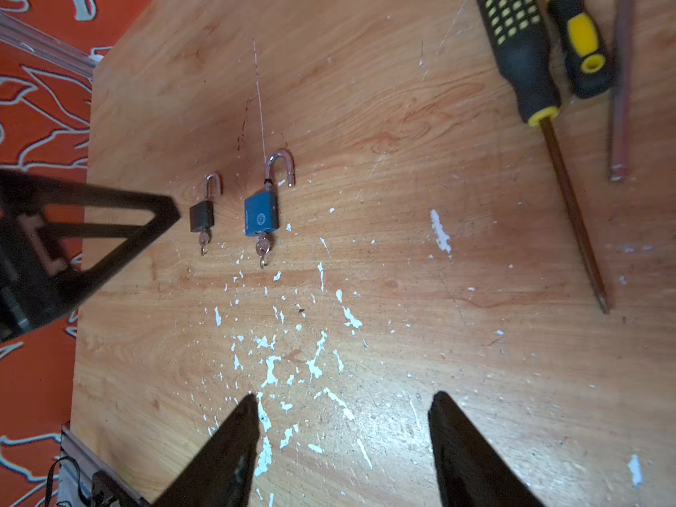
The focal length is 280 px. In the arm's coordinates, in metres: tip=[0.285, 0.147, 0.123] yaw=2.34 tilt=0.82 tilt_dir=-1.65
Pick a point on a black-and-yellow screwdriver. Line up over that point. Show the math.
Black-and-yellow screwdriver: at (512, 18)
Where the gripper would land: (440, 345)
Offset right in the image: about 0.052 m
Offset up in the image: about 0.168 m
Image right, in the arm's axes = (cos(yaw), sin(yaw)) = (cos(2.34), sin(2.34)) = (-0.696, 0.718)
Image up, in the arm's axes = (-sin(yaw), cos(yaw)) = (-0.718, -0.696)
Move = offset right * image right + offset up * image up = 0.052 * (-0.696, 0.718) + 0.168 * (-0.718, -0.696) = (-0.157, -0.080) m
Target = tip + move = (0.285, 0.147) + (-0.157, -0.080) = (0.128, 0.067) m
Length of the move = sqrt((-0.157)^2 + (-0.080)^2) = 0.176 m
Lined up to begin with (within 0.02 m)? 0.176 >= 0.02, so no
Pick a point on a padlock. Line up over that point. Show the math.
Padlock: at (261, 205)
Where the gripper would land: (440, 345)
Offset right in the image: about -0.161 m
Offset up in the image: about 0.106 m
Image right, in the arm's axes = (cos(yaw), sin(yaw)) = (cos(2.34), sin(2.34)) = (-0.696, 0.718)
Image up, in the arm's axes = (-sin(yaw), cos(yaw)) = (-0.718, -0.696)
Move = offset right * image right + offset up * image up = -0.161 * (-0.696, 0.718) + 0.106 * (-0.718, -0.696) = (0.036, -0.189) m
Target = tip + move = (0.285, 0.147) + (0.036, -0.189) = (0.321, -0.042) m
Length of the move = sqrt(0.036^2 + (-0.189)^2) = 0.192 m
Lined up to begin with (within 0.02 m)? 0.192 >= 0.02, so no
